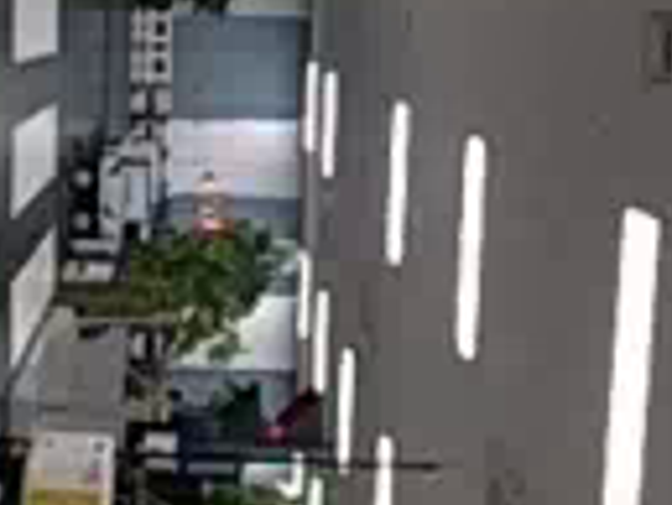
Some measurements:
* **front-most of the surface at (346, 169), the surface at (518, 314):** the surface at (518, 314)
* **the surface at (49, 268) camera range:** 8.30 m
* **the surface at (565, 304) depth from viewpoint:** 5.14 m
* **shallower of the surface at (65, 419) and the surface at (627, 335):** the surface at (627, 335)
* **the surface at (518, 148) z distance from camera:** 5.83 m
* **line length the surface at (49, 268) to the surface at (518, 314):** 3.89 m
